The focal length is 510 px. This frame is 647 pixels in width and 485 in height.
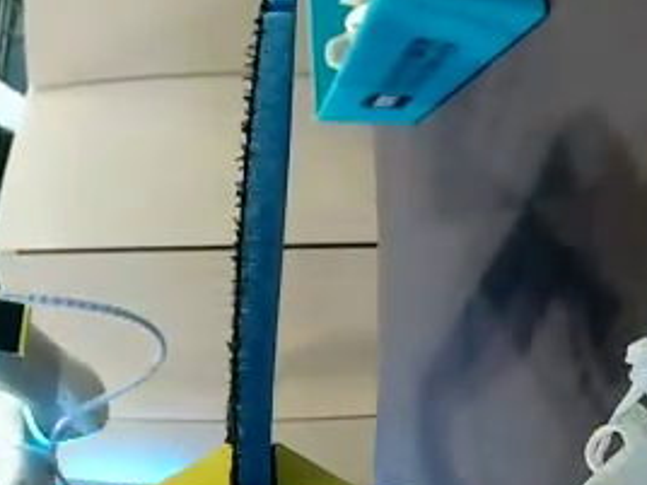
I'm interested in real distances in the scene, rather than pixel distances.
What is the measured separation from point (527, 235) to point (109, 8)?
1.818 meters

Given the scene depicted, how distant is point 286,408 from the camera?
6.179ft

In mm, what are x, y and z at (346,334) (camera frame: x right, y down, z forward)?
(84, 323, 1778)

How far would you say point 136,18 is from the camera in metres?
1.705

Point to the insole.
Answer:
(259, 273)

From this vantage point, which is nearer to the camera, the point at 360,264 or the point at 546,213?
the point at 546,213

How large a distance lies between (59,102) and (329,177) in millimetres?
1091

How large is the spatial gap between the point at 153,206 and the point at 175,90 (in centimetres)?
49.6

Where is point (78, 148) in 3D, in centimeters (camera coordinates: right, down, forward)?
(-87.6, -35.0, 166.4)

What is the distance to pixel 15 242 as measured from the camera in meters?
1.495

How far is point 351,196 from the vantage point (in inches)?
68.15

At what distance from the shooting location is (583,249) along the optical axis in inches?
13.42

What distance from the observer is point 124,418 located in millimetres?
1857

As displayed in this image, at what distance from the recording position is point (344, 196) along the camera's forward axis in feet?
5.667

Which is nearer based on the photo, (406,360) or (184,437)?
(406,360)

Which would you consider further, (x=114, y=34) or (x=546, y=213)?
(x=114, y=34)

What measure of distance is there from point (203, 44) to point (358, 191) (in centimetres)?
80.9

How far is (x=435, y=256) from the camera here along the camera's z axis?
25.41 inches
